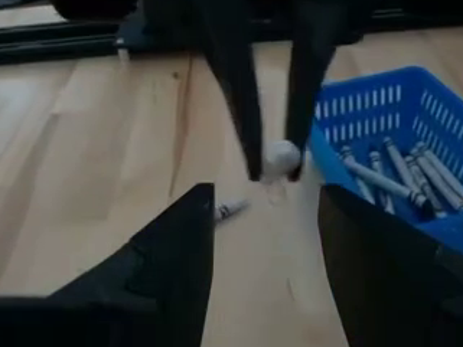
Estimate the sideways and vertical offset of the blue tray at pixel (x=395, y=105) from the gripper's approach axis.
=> right by 0.130 m / down by 0.062 m
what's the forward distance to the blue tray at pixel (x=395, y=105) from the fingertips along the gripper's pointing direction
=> 0.279 m
